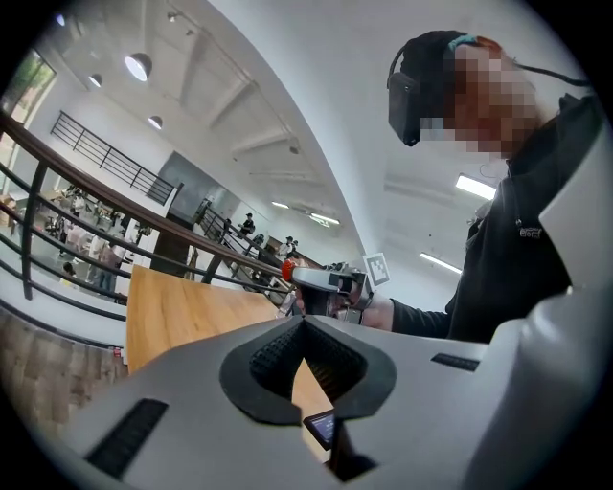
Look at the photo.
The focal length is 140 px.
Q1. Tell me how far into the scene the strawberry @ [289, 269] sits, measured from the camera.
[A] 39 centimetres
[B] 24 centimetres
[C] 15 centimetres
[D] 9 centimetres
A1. B

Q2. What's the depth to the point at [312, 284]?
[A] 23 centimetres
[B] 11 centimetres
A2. A

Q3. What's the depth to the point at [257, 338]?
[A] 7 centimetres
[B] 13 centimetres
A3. A

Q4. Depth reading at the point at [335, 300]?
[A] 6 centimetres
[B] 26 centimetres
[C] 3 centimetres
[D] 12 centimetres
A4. B

